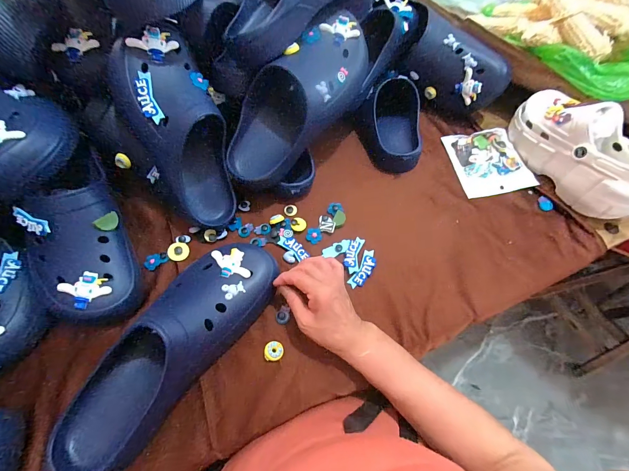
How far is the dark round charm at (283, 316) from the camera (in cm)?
41.8
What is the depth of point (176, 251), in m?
0.46
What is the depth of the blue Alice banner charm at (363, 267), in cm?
44.3
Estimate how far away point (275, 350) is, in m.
0.38
